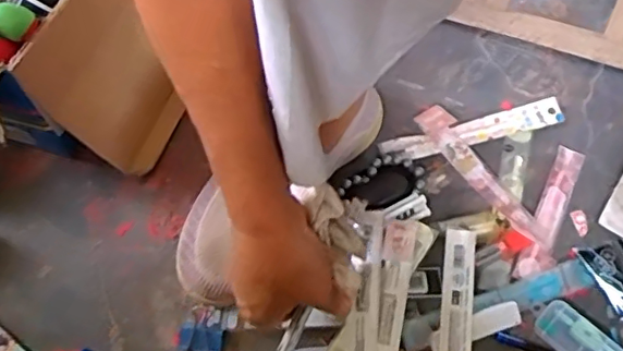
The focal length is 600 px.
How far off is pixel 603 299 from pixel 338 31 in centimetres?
34.2

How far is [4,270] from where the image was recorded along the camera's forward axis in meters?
0.507

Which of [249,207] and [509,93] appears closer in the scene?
[249,207]

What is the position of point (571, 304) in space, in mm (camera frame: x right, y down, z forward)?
(207, 101, 482)

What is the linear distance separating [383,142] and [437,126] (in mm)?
51

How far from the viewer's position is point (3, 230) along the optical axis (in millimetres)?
519

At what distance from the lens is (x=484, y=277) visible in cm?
49.3

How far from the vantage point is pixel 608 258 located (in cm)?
50.1

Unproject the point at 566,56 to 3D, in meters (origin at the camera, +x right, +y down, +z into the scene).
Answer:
(0.258, -0.120, 0.588)

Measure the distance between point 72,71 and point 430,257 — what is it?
0.322 meters

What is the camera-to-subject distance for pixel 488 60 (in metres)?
0.595

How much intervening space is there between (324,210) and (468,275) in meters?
0.153

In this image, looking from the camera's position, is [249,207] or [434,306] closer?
[249,207]

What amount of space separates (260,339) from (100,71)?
0.254 metres

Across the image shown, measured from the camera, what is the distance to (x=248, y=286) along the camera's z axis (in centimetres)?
38.1

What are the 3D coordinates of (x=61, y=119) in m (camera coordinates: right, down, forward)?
(-0.196, -0.045, 0.480)

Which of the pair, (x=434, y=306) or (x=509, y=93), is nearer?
(x=434, y=306)

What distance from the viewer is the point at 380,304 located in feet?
1.512

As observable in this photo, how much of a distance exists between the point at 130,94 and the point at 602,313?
17.22 inches

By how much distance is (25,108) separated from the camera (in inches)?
18.36

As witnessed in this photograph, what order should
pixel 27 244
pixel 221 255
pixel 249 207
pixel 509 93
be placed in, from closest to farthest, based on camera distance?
pixel 249 207
pixel 221 255
pixel 27 244
pixel 509 93

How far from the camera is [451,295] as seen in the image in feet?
1.555

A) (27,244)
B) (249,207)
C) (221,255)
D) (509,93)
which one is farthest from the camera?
(509,93)
